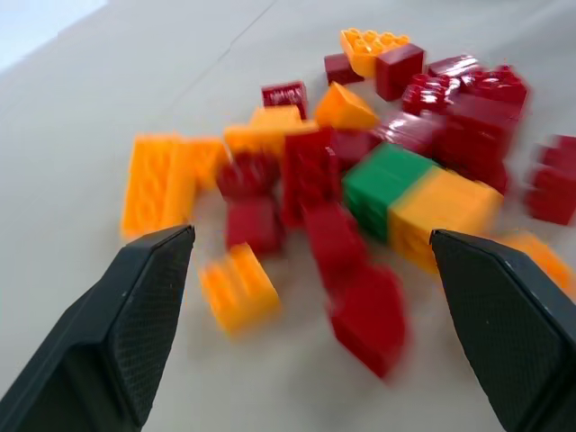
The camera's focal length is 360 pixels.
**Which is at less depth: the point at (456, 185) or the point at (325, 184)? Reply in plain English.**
It looks like the point at (456, 185) is nearer.

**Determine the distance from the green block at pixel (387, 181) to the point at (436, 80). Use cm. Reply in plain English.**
They're about 11.1 centimeters apart.

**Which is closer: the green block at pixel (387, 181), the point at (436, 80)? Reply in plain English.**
It's the green block at pixel (387, 181).

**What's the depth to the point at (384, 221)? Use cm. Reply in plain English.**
16.8 centimeters.

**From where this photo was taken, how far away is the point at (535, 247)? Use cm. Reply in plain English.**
14.6 centimeters, roughly.

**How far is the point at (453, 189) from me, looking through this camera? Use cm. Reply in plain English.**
It's roughly 15.6 centimeters from the lens.

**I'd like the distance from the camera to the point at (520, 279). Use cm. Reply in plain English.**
Roughly 6.7 centimeters.

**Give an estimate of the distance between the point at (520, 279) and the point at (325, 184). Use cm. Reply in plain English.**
Straight line: 12.7 centimeters.

